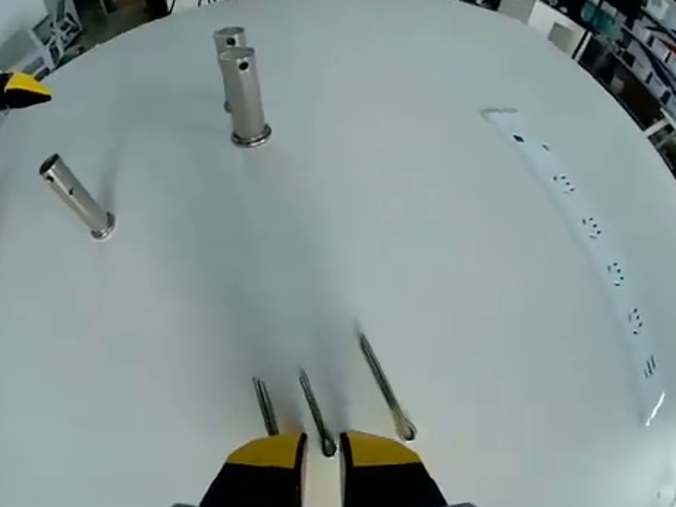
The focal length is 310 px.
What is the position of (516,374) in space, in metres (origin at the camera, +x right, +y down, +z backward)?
(0.098, 0.060, -0.138)

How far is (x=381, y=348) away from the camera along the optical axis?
0.453ft

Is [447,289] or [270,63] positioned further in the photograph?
[270,63]

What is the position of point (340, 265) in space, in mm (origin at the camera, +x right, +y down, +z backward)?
(2, 6, -155)

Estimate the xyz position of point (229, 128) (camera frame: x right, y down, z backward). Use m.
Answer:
(-0.074, -0.091, -0.199)

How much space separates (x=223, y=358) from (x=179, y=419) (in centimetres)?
3.7

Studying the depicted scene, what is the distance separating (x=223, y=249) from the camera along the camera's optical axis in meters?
0.153

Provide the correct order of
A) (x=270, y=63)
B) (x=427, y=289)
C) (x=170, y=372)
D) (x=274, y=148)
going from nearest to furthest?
(x=170, y=372) < (x=427, y=289) < (x=274, y=148) < (x=270, y=63)

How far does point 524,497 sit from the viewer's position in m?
0.106

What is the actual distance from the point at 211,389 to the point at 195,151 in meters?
0.151

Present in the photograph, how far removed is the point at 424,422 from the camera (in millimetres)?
123

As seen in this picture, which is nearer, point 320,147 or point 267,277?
point 267,277

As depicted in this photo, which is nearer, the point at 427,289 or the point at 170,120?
the point at 427,289

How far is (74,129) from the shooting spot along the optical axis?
7.90 inches

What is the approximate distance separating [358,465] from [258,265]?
0.105 m

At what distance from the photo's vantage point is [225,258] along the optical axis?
5.94 inches

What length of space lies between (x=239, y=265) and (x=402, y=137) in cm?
14.4

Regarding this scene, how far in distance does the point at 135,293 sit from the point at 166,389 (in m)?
0.054

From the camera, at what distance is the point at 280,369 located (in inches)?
5.06

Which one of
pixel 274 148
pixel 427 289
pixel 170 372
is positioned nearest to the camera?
pixel 170 372

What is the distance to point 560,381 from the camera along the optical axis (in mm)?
138

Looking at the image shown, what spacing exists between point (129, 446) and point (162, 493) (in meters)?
0.028

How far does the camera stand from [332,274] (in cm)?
15.3
